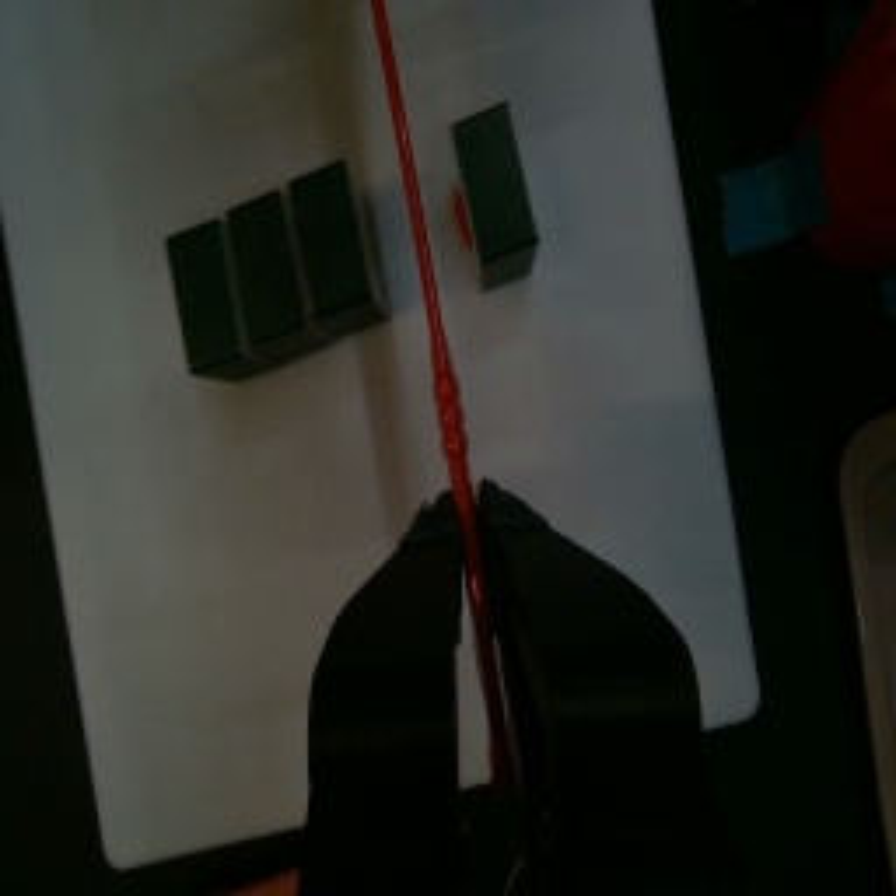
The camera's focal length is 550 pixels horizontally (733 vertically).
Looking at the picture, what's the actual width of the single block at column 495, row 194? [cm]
1.8 cm
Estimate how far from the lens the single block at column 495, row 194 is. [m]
0.170 m
